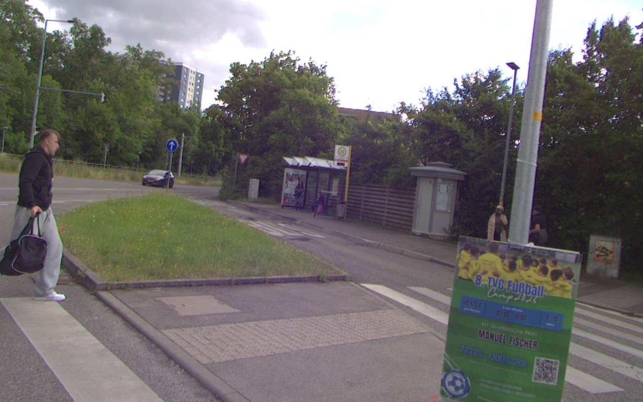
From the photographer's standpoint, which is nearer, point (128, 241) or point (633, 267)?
point (128, 241)

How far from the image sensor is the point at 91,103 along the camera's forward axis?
71.3 meters

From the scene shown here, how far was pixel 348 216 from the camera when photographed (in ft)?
79.7

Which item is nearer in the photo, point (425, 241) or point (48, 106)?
point (425, 241)

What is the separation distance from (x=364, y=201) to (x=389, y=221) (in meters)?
2.38

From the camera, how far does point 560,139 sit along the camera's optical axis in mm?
14054

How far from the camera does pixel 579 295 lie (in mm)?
2788

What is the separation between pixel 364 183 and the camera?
23.3m

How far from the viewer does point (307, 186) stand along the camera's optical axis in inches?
1089

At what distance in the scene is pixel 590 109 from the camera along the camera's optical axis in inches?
542

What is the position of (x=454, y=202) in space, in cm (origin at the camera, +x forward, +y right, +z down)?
(1794, 488, 4)

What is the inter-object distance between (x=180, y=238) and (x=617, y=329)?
315 inches

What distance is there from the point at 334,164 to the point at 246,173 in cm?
1238

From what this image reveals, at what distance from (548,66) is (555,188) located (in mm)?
15483

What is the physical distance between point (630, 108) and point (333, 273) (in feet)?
31.3

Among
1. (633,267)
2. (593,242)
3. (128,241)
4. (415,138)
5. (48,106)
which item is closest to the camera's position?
(128,241)

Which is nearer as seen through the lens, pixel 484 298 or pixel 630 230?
pixel 484 298

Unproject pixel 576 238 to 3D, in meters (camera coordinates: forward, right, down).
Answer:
(16.99, 8.90, 1.27)

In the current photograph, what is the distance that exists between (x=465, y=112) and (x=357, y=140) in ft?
19.1

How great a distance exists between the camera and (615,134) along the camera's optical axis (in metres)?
13.9

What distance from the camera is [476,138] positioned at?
22.5 meters

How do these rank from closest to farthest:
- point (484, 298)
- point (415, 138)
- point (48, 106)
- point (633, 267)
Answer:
point (484, 298)
point (633, 267)
point (415, 138)
point (48, 106)

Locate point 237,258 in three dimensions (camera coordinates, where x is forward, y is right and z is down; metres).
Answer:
(8.17, -1.40, 0.92)
